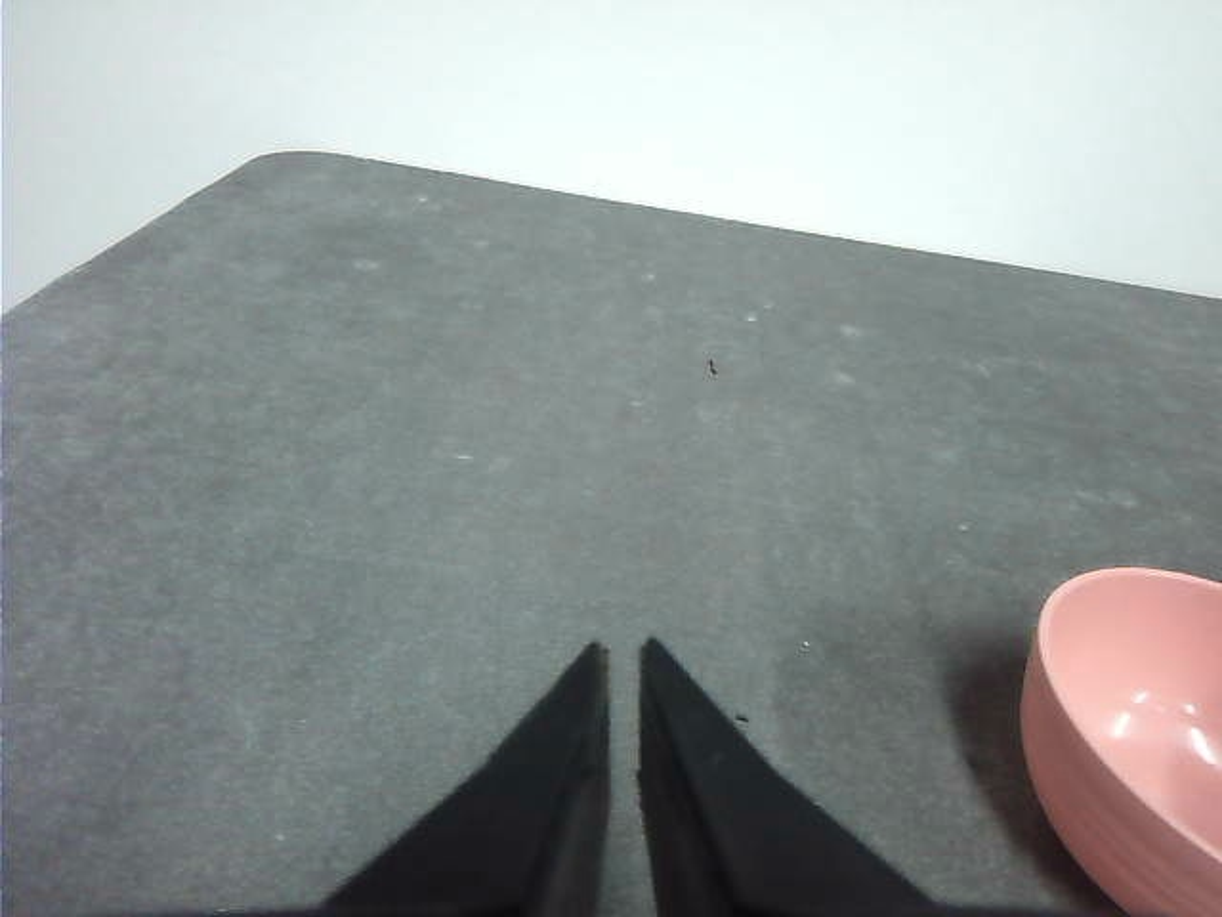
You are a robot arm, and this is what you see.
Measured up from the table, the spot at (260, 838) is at 0.0 cm.
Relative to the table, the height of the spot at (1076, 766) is 4.7 cm.
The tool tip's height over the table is 11.8 cm.
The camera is 20.9 cm above the table.
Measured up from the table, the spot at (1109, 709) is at 1.9 cm.
